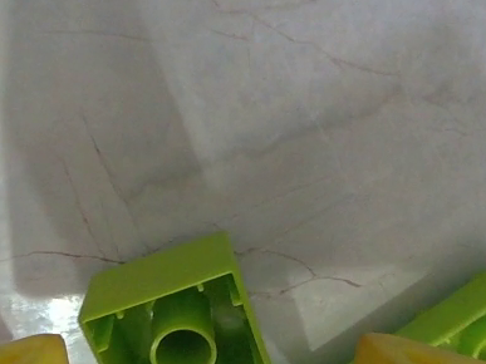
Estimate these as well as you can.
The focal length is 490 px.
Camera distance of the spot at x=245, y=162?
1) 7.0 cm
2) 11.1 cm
2
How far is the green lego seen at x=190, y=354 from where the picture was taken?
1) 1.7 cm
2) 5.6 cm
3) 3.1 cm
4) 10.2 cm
4
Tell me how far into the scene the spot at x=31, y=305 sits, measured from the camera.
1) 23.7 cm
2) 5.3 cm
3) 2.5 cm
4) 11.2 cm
4
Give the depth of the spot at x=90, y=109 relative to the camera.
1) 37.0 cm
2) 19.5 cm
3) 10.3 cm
3
